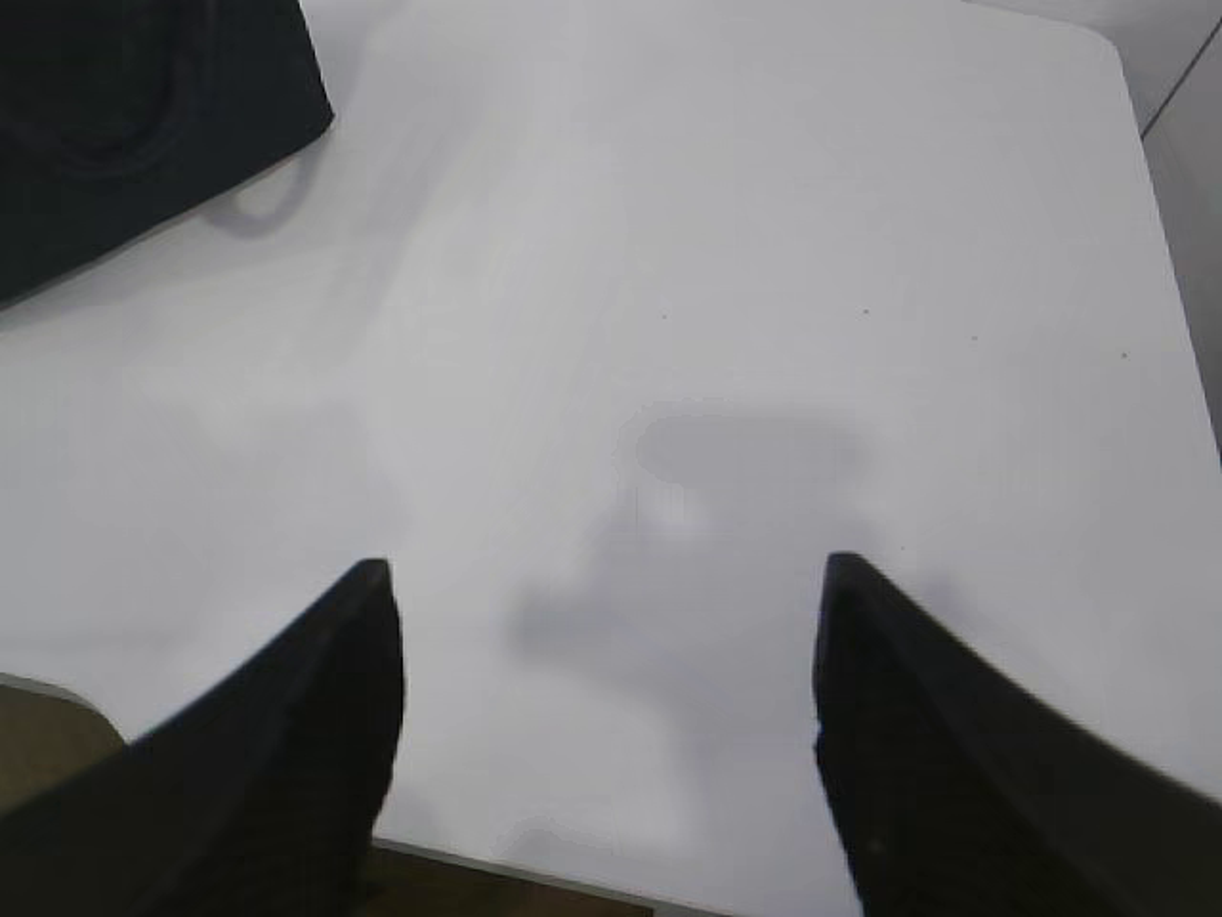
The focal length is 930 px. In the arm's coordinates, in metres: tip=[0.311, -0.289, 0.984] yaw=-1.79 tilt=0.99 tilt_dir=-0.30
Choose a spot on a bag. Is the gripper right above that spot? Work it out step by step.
Bag: at (144, 106)
Where the gripper would land: (507, 863)
Offset right in the image ≈ -0.153 m
Offset up in the image ≈ 0.255 m
Image right, in the arm's axes = (cos(yaw), sin(yaw)) = (cos(-1.79), sin(-1.79)) = (-0.217, -0.976)
Image up, in the arm's axes = (-sin(yaw), cos(yaw)) = (0.976, -0.217)
Move = offset right · image right + offset up · image up = -0.153 · (-0.217, -0.976) + 0.255 · (0.976, -0.217) = (0.282, 0.094) m
New position = tip + move = (0.311, -0.289) + (0.282, 0.094) = (0.593, -0.195) m
Distance to move = √(0.282² + 0.094²) = 0.297 m
Lined up (within 0.02 m)? 0.297 ≥ 0.02, so no
